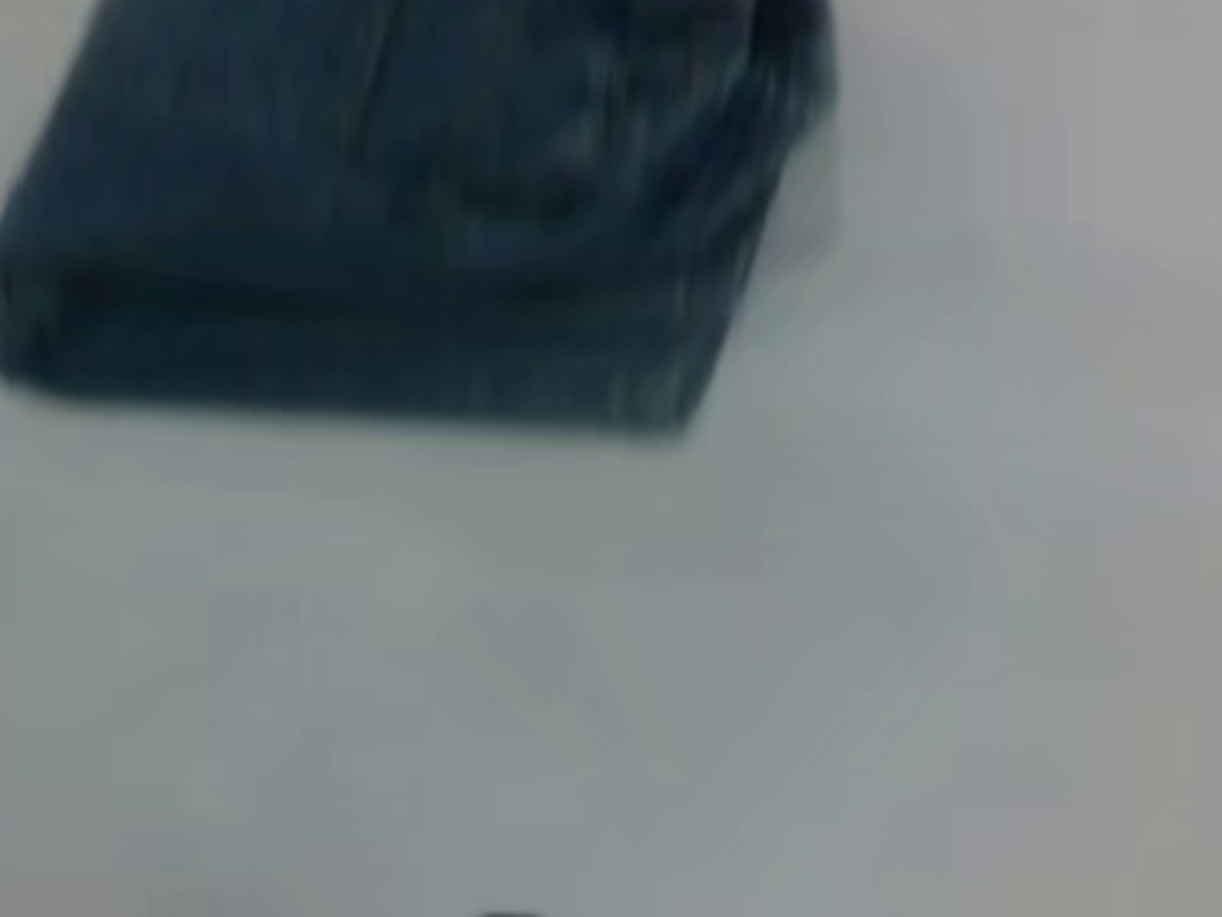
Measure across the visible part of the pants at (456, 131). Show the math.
Physical size ≈ 26.4 cm
Opposite edges: (55, 108), (801, 152)
Size in pixels = √((801 − 55)² + (152 − 108)²) = 747 px
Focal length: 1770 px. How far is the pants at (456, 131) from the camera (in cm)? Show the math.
Distance from the camera = focal length × physical size / size in pixels = 1770 × 26.4 / 747 = 62.6 cm
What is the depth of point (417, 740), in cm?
53.3
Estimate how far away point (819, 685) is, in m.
0.520
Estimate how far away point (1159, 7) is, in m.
0.596
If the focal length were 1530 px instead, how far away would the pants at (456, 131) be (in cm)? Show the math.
Distance from the camera = focal length × physical size / size in pixels = 1530 × 26.4 / 747 = 54.1 cm
